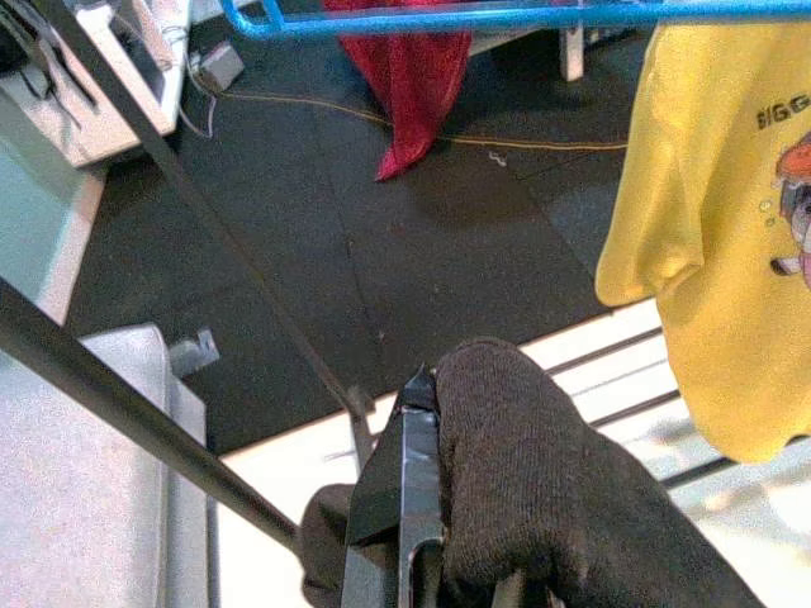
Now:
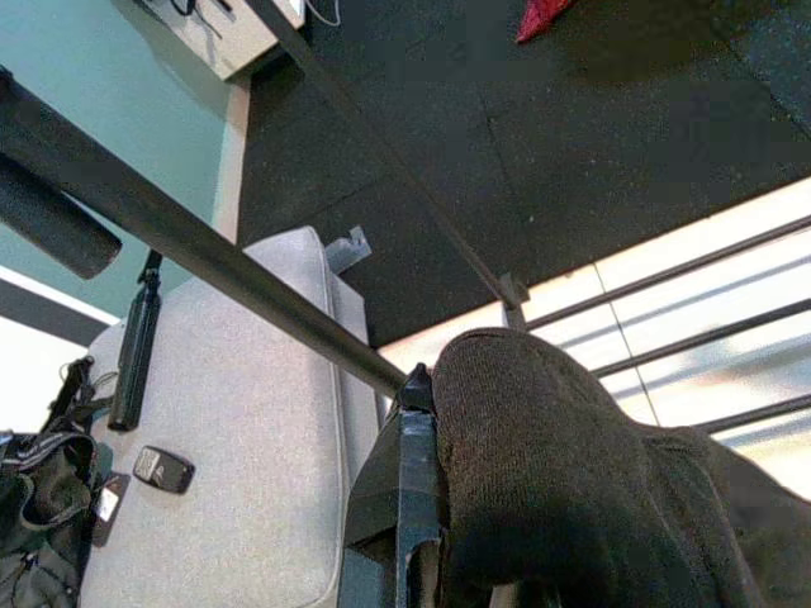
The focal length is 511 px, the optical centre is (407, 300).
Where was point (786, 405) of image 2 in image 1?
hidden
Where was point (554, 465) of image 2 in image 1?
on the gripper
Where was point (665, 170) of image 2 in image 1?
[495, 302]
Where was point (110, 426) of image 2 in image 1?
out of view
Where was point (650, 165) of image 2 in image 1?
[483, 297]
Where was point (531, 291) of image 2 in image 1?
[377, 403]
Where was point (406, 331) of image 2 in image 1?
[248, 440]
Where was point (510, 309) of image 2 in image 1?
[355, 420]
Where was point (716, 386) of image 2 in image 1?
hidden
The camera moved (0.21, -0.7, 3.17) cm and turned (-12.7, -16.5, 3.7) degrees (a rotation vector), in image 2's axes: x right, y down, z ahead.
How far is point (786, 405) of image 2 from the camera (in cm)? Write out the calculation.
Match in image 1: hidden, so can't triangulate
Estimated depth ~ 56.5 cm
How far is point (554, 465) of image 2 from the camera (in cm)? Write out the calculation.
Match in image 1: it moves with the camera, so can't triangulate
Estimated depth ~ 7.2 cm
